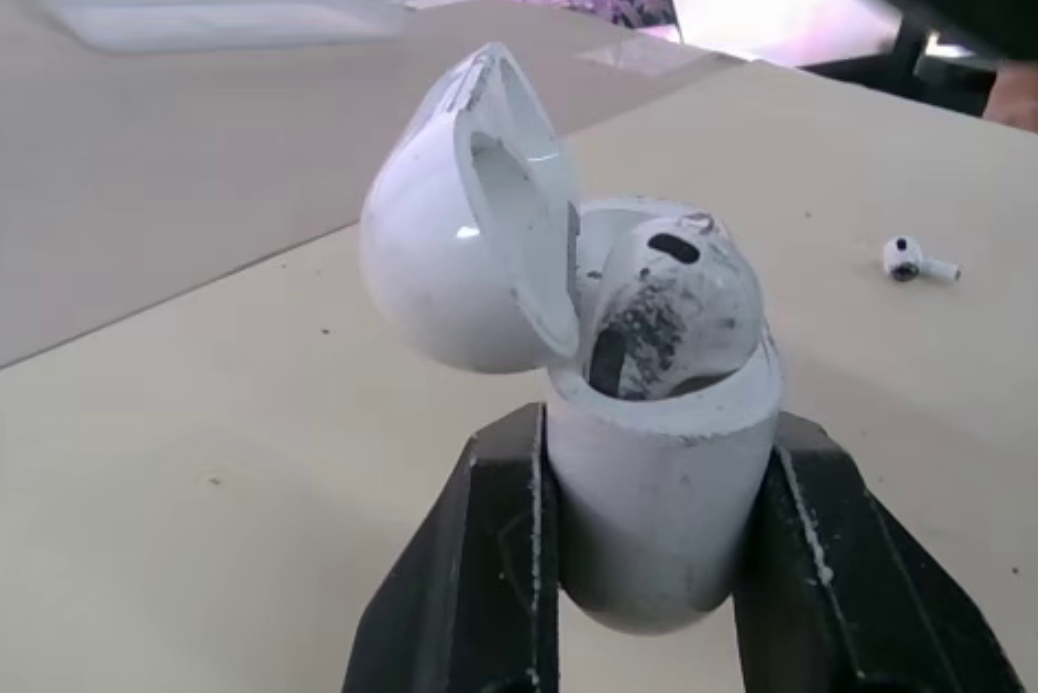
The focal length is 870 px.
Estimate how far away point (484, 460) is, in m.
0.078
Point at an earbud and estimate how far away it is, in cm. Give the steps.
Location: (678, 322)
Edge pixels: (676, 218), (676, 394)
Apparent span = 394 − 218 = 176 px
True span ≈ 1.5 cm
Depth = focal length × true span / apparent span = 870 × 1.5 / 176 = 7.4 cm
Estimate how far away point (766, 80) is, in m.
0.552
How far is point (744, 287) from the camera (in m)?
0.072
